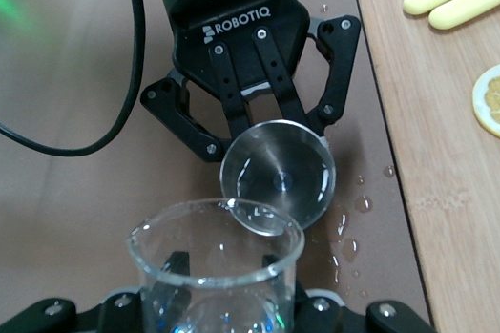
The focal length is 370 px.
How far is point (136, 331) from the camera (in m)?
0.097
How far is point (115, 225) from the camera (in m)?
0.327
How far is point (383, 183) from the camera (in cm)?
25.5
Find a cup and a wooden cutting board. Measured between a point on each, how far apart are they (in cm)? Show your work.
Cup: at (216, 260), depth ≈ 15.1 cm
Wooden cutting board: at (481, 192), depth ≈ 21.4 cm
Offset in the image plane ≈ 15.0 cm
Depth offset = 21.4 − 15.1 = 6.3 cm
Straight-line distance = √(offset in the image plane² + depth offset²) = √(15.0² + 6.3²) = 16.3 cm
